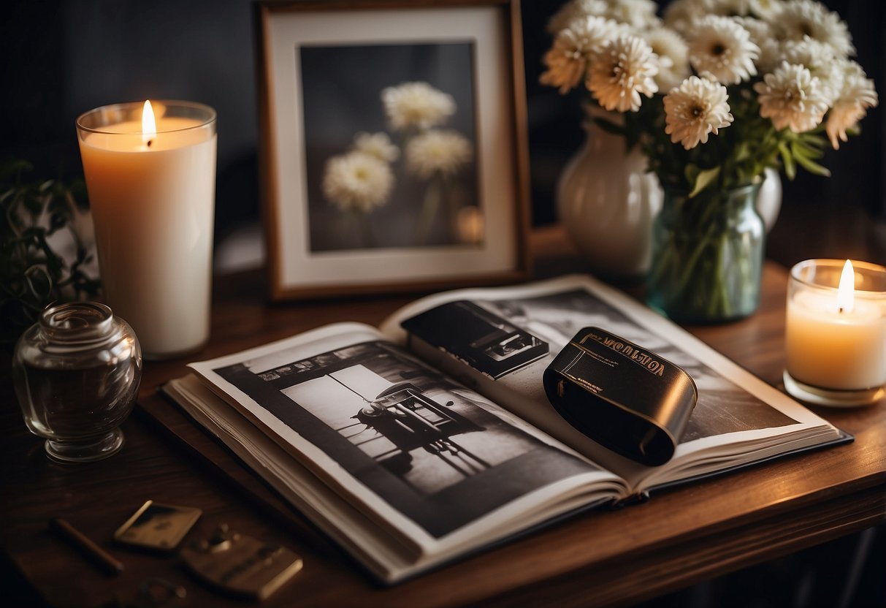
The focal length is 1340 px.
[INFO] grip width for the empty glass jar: 7.7cm
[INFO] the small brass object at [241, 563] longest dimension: 6.6cm
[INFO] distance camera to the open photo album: 83.2cm
